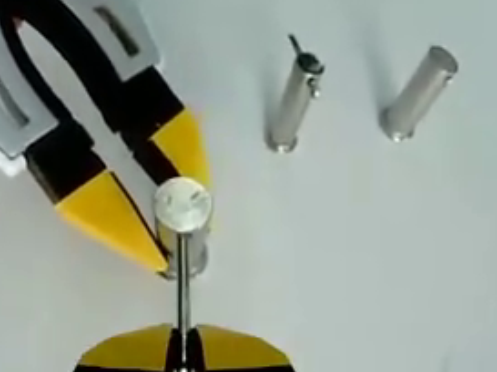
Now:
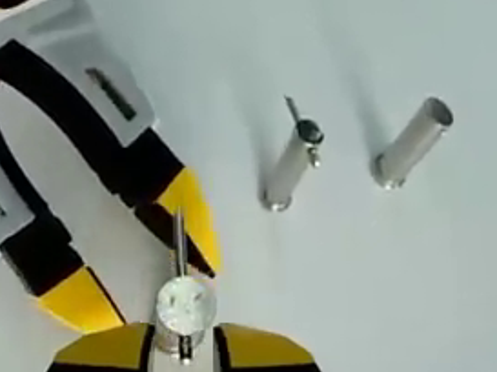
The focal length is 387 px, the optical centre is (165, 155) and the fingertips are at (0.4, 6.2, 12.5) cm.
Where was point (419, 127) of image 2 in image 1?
[425, 75]
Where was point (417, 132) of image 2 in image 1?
[424, 79]
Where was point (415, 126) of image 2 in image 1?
[422, 74]
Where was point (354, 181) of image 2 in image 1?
[360, 129]
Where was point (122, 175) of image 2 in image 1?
[121, 111]
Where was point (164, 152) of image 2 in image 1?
[165, 91]
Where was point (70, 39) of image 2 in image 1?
out of view
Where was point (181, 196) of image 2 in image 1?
[179, 135]
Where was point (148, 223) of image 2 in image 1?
[145, 166]
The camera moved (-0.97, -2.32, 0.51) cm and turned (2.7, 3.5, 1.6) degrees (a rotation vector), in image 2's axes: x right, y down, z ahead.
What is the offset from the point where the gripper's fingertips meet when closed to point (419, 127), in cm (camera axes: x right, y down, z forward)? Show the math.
Same point in image 1: (425, 75)
Lens distortion: too large to triangulate
Depth by eye: about 17.3 cm
Right of the camera: about 13.4 cm
Down from the camera: about -1.4 cm
From the fingertips = (right, down, depth) - fingertips = (13.4, -1.4, 17.3) - (0.4, 6.2, 12.5) = (13.0, -7.6, 4.8) cm
Would closing now pinch that exact spot? no
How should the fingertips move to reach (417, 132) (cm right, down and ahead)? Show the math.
Same point in image 1: (424, 79)
Lens distortion: too large to triangulate
Depth by eye: about 17.5 cm
Right of the camera: about 13.4 cm
Down from the camera: about -1.2 cm
From the fingertips = (right, down, depth) - fingertips = (13.4, -1.2, 17.5) - (0.4, 6.2, 12.5) = (13.0, -7.4, 5.0) cm
Would closing now pinch that exact spot? no
